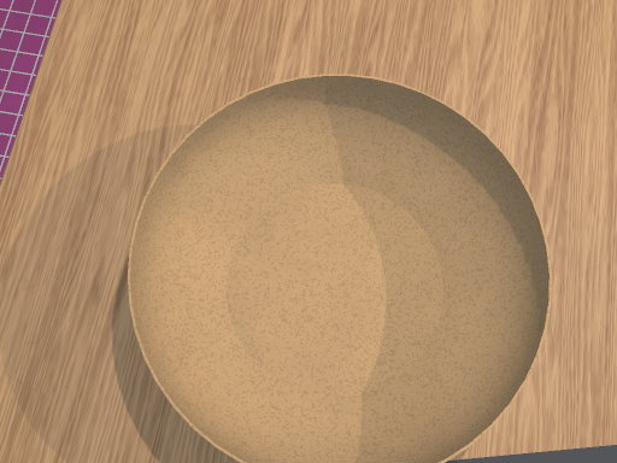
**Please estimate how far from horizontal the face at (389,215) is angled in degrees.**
0

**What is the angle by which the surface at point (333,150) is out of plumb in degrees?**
53

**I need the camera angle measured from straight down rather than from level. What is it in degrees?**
16

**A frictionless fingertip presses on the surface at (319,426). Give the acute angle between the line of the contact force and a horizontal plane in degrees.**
54

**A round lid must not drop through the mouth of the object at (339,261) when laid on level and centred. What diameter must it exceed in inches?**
8.9

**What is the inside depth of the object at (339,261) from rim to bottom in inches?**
2.4

